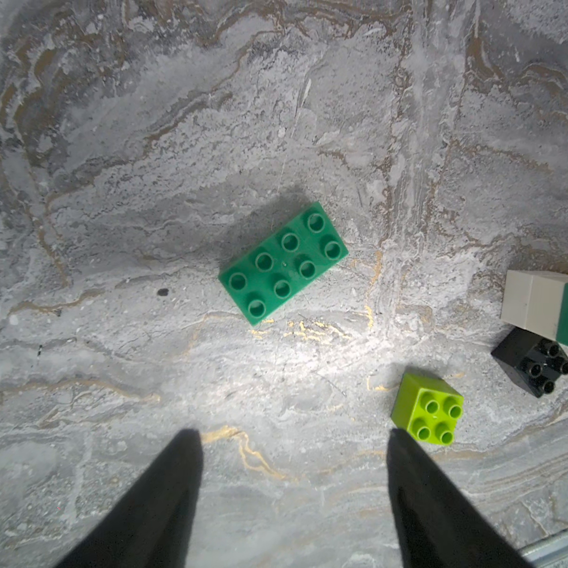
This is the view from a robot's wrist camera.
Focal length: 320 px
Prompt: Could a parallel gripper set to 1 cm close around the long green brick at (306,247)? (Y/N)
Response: N.

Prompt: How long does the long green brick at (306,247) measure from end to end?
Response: It's 6 cm long.

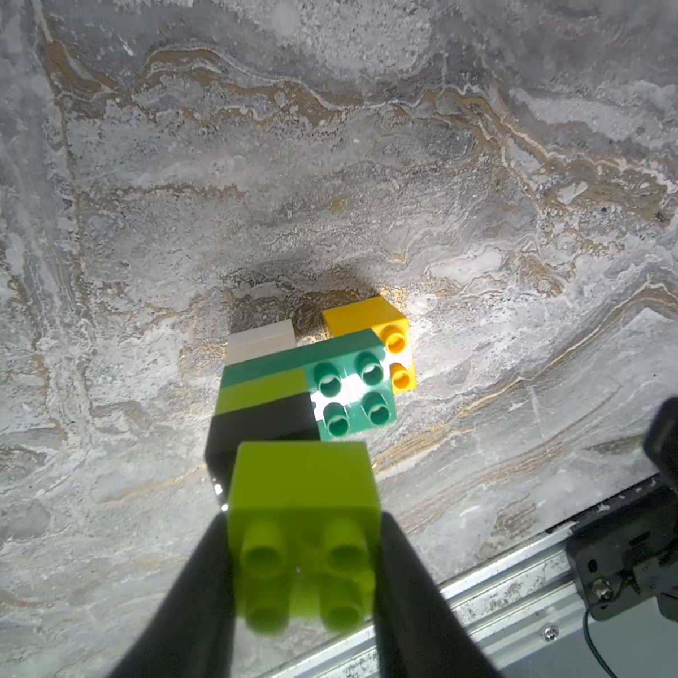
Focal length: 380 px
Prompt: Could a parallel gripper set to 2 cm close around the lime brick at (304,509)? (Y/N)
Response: N.

